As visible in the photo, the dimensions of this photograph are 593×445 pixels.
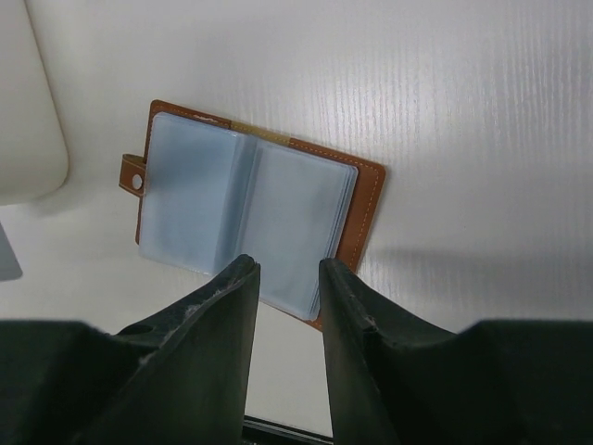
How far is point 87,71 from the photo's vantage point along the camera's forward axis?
10.43 inches

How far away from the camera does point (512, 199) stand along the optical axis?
0.564ft

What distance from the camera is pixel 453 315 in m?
0.191

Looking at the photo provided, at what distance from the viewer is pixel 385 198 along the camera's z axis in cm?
19.4

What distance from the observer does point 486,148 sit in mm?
172

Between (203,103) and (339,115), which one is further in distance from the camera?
(203,103)

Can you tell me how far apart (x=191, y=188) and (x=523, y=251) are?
186 millimetres

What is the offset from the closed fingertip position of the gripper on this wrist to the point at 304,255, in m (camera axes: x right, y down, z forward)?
(0.005, 0.000, 0.062)

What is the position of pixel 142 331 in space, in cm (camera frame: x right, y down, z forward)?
(-3.1, 2.1, 7.0)

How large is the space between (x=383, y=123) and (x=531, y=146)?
0.225 ft

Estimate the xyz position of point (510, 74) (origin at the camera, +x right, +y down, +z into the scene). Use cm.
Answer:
(9.6, -6.8, 16.4)

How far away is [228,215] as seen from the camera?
223 millimetres

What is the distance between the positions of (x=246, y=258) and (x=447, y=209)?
107mm

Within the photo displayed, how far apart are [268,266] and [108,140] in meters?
0.158

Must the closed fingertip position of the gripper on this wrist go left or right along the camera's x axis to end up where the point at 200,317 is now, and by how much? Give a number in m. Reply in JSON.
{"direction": "left", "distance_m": 0.020}

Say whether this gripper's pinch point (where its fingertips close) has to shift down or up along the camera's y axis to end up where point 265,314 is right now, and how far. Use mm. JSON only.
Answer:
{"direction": "down", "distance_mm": 40}

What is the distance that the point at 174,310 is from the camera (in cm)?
8.6

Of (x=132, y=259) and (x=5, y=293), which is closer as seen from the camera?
(x=132, y=259)

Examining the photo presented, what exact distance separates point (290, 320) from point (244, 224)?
6.7 cm

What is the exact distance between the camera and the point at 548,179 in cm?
16.5

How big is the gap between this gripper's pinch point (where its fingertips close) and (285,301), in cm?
8.1

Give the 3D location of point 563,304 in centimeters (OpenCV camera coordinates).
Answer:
(12.4, 3.7, 17.1)

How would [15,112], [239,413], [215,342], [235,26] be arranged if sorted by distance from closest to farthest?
[215,342] → [239,413] → [235,26] → [15,112]

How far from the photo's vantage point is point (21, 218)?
0.326 metres

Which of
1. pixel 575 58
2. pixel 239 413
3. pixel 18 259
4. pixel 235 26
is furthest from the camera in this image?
pixel 18 259

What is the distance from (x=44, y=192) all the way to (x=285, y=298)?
0.209 meters

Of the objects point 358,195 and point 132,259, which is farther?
point 132,259
